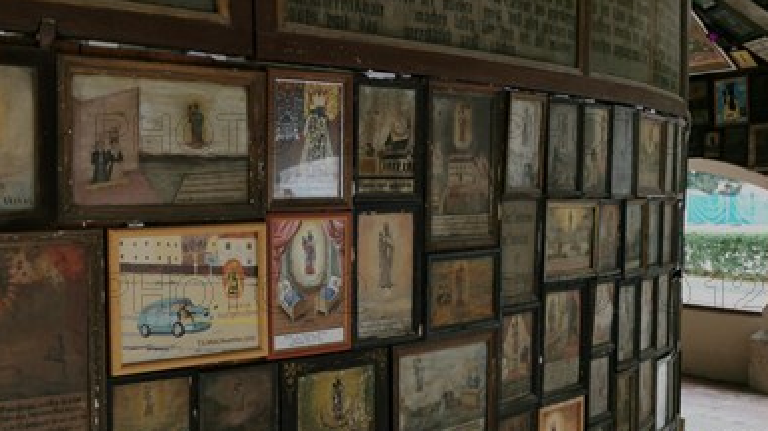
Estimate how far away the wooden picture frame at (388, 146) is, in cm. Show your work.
Edges: (390, 81), (386, 196)
Real span: about 33.3 cm
Apparent span = sqrt((390 - 386)^2 + (196 - 81)^2) = 115 px
Focal length: about 780 px
Distance from the camera = focal length * real span / apparent span = 780 * 33.3 / 115 = 225.9 cm
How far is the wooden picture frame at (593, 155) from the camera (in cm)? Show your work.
Edges: (596, 104), (594, 196)
Real span: about 35.3 cm
Apparent span = sqrt((596 - 594)^2 + (196 - 104)^2) = 92 px
Distance from the camera = focal length * real span / apparent span = 780 * 35.3 / 92 = 299.3 cm
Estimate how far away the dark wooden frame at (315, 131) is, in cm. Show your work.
Edges: (309, 70), (309, 206)
Real span: about 36.7 cm
Apparent span = 206 - 70 = 136 px
Distance from the camera = focal length * real span / apparent span = 780 * 36.7 / 136 = 210.5 cm
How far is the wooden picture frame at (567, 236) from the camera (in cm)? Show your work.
Edges: (572, 199), (569, 280)
Real span: about 30.0 cm
Apparent span = sqrt((572 - 569)^2 + (280 - 199)^2) = 81 px
Distance from the camera = focal length * real span / apparent span = 780 * 30.0 / 81 = 288.9 cm
